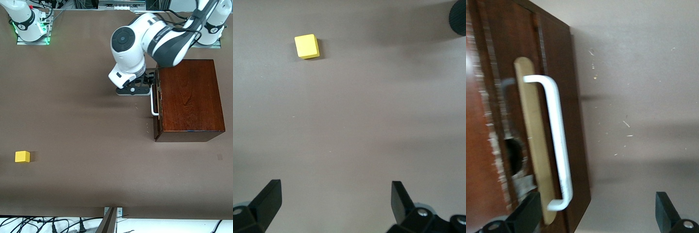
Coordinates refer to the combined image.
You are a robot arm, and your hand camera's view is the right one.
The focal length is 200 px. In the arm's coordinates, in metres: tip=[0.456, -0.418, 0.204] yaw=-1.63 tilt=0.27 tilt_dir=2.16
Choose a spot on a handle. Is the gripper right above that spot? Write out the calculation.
Handle: pixel (556, 136)
Spot straight below the gripper: (629, 128)
Gap right in the image ≈ -0.061 m
Gap up in the image ≈ 0.034 m (measured parallel to the ground, though from here the point appears below the landing spot)
Image right, in the arm's axes = (cos(yaw), sin(yaw)) = (cos(-1.63), sin(-1.63)) = (-0.059, -0.998)
Image up, in the arm's axes = (-sin(yaw), cos(yaw)) = (0.998, -0.059)
Move = gap right * image right + gap up * image up = -0.061 * (-0.059, -0.998) + 0.034 * (0.998, -0.059) = (0.038, 0.059) m
Goal = tip + move = (0.456, -0.418) + (0.038, 0.059) = (0.494, -0.359) m
Length of the move = sqrt(0.038^2 + 0.059^2) = 0.070 m
Lined up (within 0.02 m)? 0.070 >= 0.02, so no
